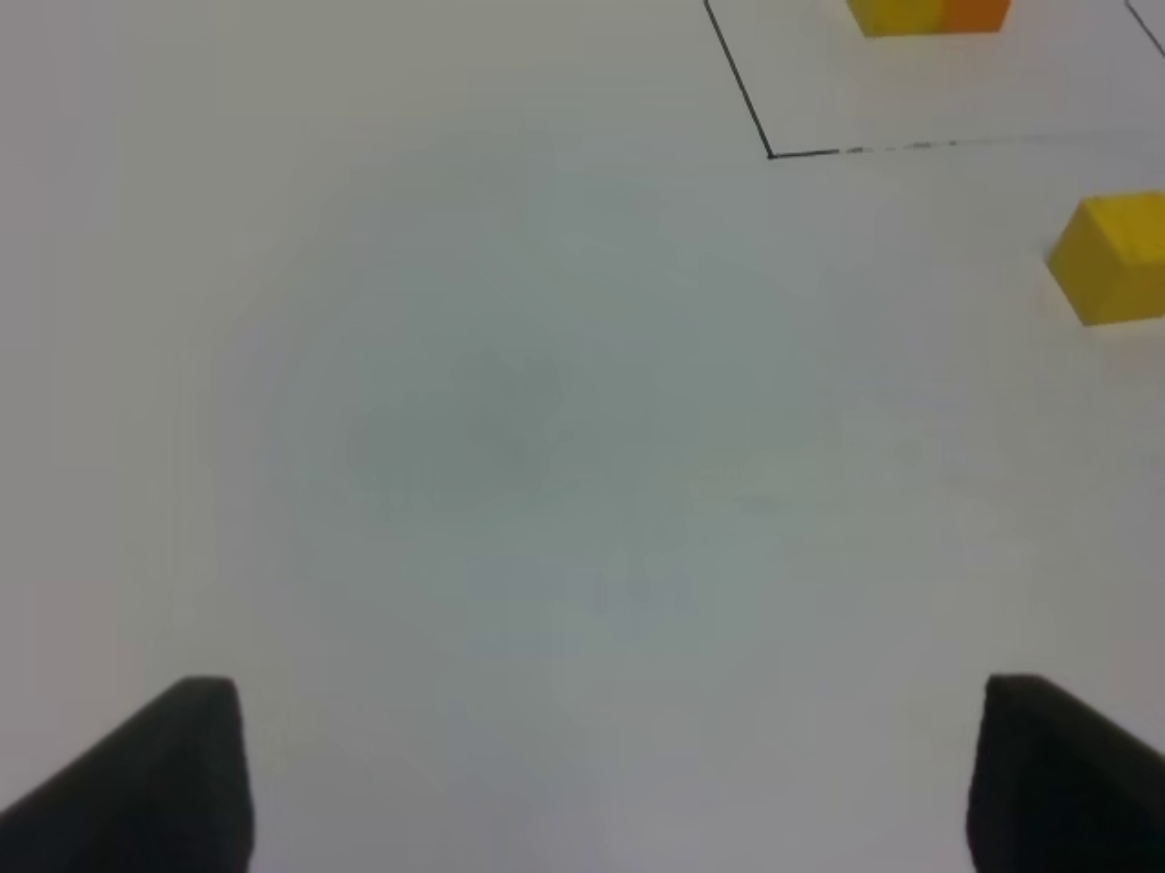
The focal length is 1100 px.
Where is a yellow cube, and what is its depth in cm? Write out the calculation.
Location: (1105, 262)
Opposite edges: (1106, 197), (1106, 322)
Apparent span = 322 - 197 = 125 px
Real span ≈ 5.0 cm
Distance from the camera = focal length × real span / apparent span = 1100 × 5.0 / 125 = 44.0 cm
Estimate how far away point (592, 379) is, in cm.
42.8
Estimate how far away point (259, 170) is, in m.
0.494
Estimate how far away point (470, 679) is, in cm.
35.6
